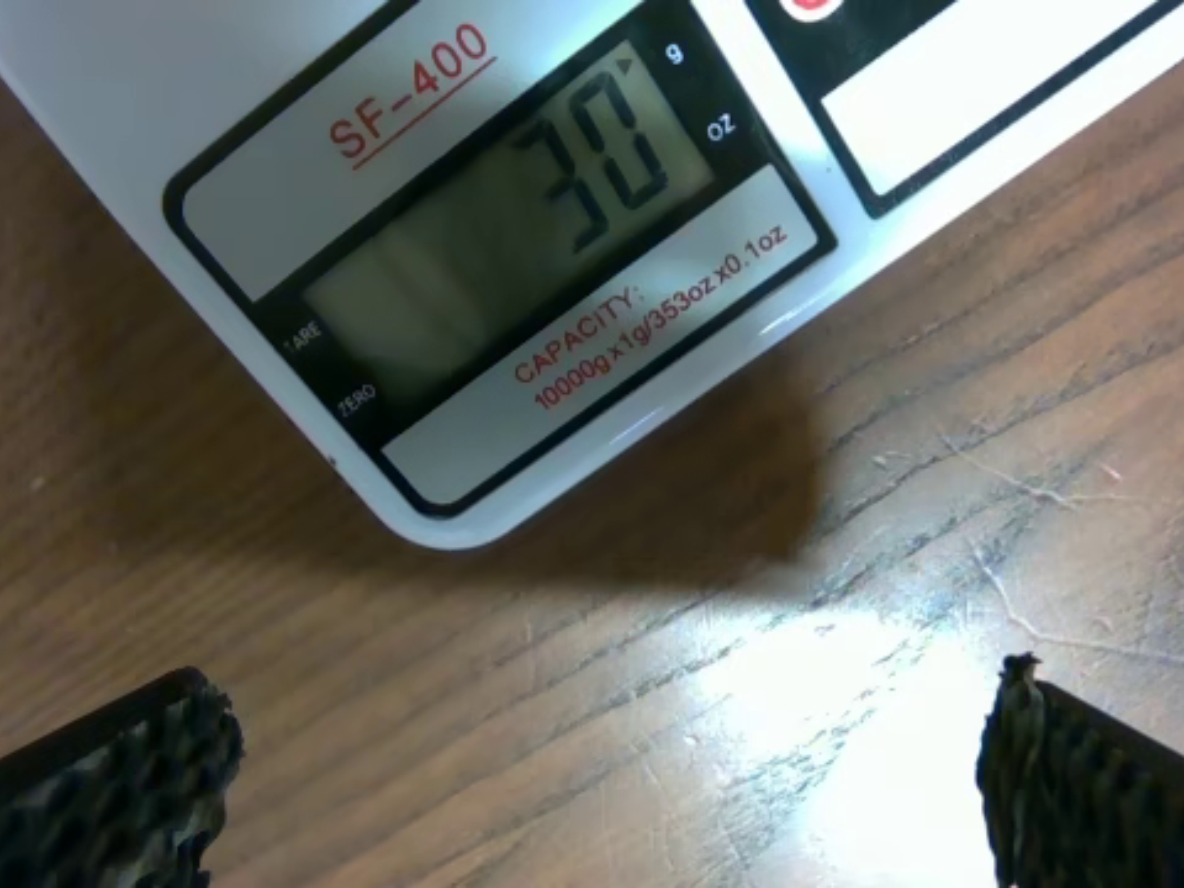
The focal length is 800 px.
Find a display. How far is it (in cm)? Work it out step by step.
Position in the image: (595, 168)
Opposite edges: (350, 351), (670, 108)
Span in pixels = sqrt((670 - 350)**2 + (351 - 108)**2) = 402 px
Real span ~ 5.1 cm
Distance from the camera = focal length * real span / span in pixels = 800 * 5.1 / 402 = 10.1 cm
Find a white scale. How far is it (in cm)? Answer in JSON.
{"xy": [497, 208], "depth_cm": 10.2}
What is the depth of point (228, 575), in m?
0.131
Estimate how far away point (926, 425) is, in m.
0.126
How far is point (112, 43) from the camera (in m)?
0.094
